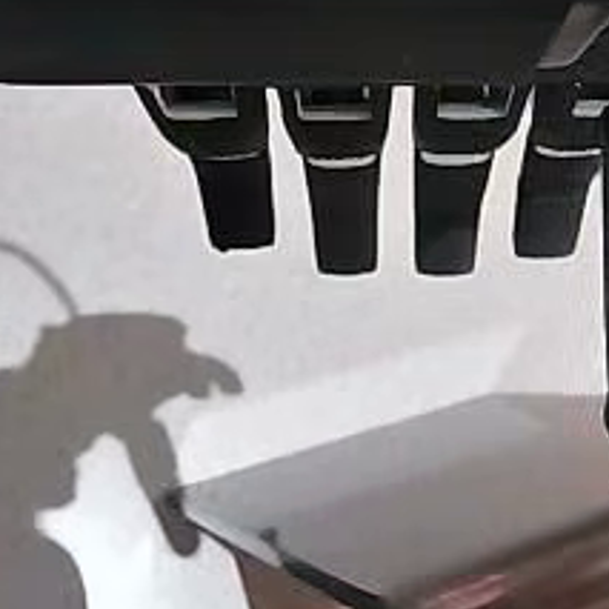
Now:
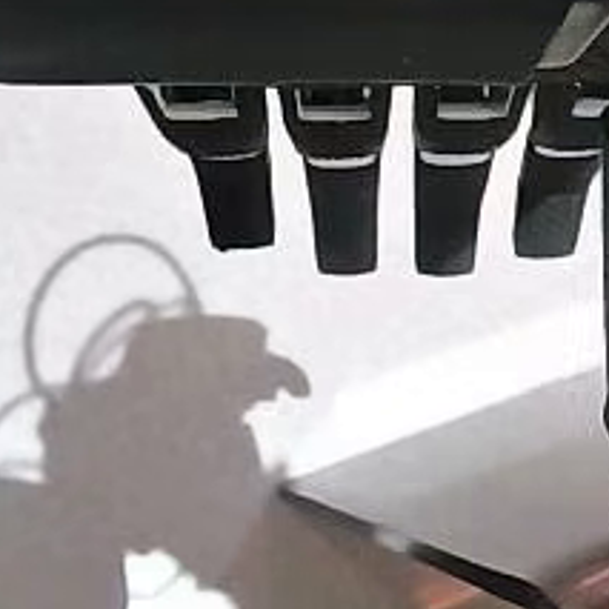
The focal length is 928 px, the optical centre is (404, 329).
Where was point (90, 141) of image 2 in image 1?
[0, 140]
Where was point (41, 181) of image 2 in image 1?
out of view
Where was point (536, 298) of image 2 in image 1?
[435, 323]
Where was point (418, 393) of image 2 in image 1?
[314, 407]
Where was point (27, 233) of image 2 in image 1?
out of view
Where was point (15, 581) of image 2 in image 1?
out of view
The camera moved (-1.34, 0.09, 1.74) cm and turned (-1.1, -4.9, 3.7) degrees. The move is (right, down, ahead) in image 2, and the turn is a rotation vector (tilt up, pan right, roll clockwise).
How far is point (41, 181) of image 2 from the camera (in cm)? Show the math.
In image 1: out of view, so can't triangulate
Depth ≈ 59.1 cm
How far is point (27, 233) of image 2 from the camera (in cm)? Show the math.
In image 1: out of view, so can't triangulate
Depth ≈ 58.0 cm
